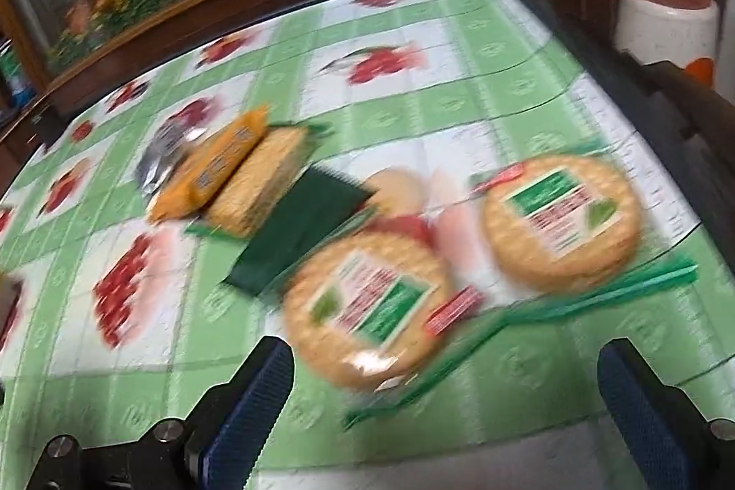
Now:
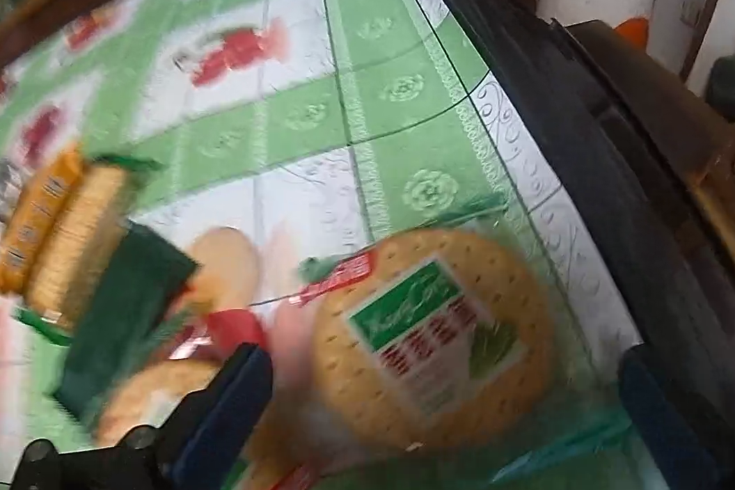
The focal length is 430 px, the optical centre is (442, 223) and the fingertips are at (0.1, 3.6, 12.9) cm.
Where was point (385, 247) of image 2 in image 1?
[528, 163]
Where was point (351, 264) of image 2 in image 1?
[506, 171]
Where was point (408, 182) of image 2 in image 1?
[531, 140]
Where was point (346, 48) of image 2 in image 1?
[474, 62]
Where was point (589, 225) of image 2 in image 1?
[657, 152]
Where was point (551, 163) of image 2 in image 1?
[628, 120]
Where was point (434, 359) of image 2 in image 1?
[565, 219]
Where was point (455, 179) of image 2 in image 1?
[564, 137]
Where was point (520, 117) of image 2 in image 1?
[605, 95]
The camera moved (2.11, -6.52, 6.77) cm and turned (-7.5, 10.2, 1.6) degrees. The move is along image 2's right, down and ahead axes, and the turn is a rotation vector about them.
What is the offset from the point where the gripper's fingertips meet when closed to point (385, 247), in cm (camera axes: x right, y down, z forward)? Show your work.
In image 1: (528, 163)
Lens distortion: small
Without the rotation = (528, 163) rotated by (7.5, -10.2, -1.6) degrees = (449, 104)
Disparity in y = 104 - 247 = -143 px
Pixels from centre = 104 - 223 = -119 px
Depth = (focal length · move down - pixels from centre · move ahead) / disparity = (430 · (-6.52) - (-119) · 6.77) / (-143) = (-2803.6 - (-805.63)) / (-143) = -1997.97 / (-143) = 14.0 cm
Right of the camera = (x - centre x) · depth / focal length = (385 - 442) · 14.0 / 430 = -1.9 cm
Down from the camera = (y - centre y) · depth / focal length = (247 - 223) · 14.0 / 430 = 0.8 cm
From the fingertips = (right, down, depth) - fingertips = (-1.9, 0.8, 14.0) - (0.1, 3.6, 12.9) = (-2.0, -2.8, 1.1) cm
Between the fingers? no
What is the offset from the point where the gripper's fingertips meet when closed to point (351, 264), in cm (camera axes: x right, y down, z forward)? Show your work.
In image 1: (506, 171)
Lens distortion: small
Without the rotation = (506, 171) rotated by (7.5, -10.2, -1.6) degrees = (427, 113)
Disparity in y = 113 - 264 = -151 px
Pixels from centre = 113 - 223 = -110 px
Depth = (focal length · move down - pixels from centre · move ahead) / disparity = (430 · (-6.52) - (-110) · 6.77) / (-151) = (-2803.6 - (-744.7)) / (-151) = -2058.9 / (-151) = 13.6 cm
Right of the camera = (x - centre x) · depth / focal length = (351 - 442) · 13.6 / 430 = -2.9 cm
Down from the camera = (y - centre y) · depth / focal length = (264 - 223) · 13.6 / 430 = 1.3 cm
From the fingertips = (right, down, depth) - fingertips = (-2.9, 1.3, 13.6) - (0.1, 3.6, 12.9) = (-3.0, -2.3, 0.7) cm
Between the fingers? no
